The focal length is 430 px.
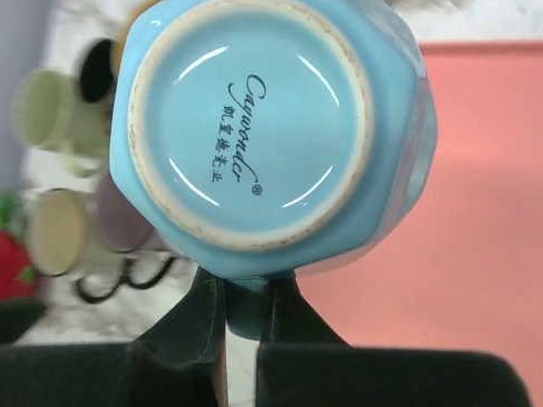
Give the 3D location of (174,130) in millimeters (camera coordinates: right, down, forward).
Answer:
(-19, -14, 85)

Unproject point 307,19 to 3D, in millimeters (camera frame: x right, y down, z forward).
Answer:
(7, -34, 79)

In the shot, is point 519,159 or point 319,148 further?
point 519,159

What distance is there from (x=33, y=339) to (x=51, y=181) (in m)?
0.209

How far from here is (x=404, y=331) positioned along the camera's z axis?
34.6 cm

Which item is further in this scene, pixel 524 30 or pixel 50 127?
pixel 50 127

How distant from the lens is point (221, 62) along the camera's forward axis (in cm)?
8.4

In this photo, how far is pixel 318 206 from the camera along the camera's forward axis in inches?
3.29

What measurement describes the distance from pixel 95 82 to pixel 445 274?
0.375m

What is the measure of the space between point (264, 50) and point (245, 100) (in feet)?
0.033

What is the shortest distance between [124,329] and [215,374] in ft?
1.552

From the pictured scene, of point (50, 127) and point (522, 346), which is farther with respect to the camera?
point (50, 127)

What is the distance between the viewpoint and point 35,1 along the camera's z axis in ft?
2.018

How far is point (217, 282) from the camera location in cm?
11.5

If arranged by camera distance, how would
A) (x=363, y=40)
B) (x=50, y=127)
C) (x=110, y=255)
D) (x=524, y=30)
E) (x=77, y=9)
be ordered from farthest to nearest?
(x=77, y=9) → (x=50, y=127) → (x=110, y=255) → (x=524, y=30) → (x=363, y=40)

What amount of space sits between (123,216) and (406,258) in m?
0.263

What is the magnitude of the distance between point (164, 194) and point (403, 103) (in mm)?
48

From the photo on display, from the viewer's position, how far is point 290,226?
0.279 ft

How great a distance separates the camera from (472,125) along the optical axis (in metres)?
0.338

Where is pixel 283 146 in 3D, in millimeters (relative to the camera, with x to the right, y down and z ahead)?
(2, -11, 84)

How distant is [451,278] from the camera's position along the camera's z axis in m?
0.333

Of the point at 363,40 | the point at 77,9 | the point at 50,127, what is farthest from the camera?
the point at 77,9

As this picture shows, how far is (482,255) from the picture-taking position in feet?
1.066
